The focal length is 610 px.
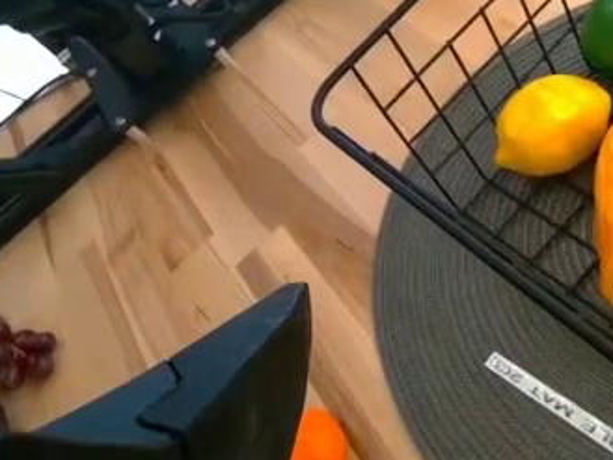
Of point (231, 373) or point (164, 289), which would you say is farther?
point (164, 289)

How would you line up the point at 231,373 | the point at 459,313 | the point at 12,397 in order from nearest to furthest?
the point at 231,373
the point at 459,313
the point at 12,397

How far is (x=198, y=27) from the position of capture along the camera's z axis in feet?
1.881

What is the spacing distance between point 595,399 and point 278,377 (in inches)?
9.49

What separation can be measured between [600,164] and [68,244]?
44.5 cm

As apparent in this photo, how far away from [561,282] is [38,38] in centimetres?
46.4

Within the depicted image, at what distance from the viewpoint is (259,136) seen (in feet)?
1.631

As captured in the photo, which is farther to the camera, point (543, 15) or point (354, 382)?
point (543, 15)

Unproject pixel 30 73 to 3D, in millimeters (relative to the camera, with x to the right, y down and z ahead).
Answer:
(-319, -186, 762)

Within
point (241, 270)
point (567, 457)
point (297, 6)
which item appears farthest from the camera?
point (297, 6)

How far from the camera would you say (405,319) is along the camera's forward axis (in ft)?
1.145

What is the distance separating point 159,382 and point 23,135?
27.13 inches

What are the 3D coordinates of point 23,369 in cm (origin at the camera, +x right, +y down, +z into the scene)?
(-20.1, 10.0, 47.9)

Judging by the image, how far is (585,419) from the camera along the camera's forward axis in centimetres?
27.2

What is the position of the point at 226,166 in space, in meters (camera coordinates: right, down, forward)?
(-0.062, -0.051, 0.500)

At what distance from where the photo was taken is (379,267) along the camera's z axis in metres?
0.376

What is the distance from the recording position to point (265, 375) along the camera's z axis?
0.275 ft

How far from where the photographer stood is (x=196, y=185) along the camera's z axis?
1.662ft

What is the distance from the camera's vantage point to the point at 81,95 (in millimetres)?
676

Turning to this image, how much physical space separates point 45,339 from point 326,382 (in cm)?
24.4

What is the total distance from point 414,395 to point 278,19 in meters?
0.386

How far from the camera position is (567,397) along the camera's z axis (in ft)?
0.923

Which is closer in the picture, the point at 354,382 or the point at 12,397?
the point at 354,382
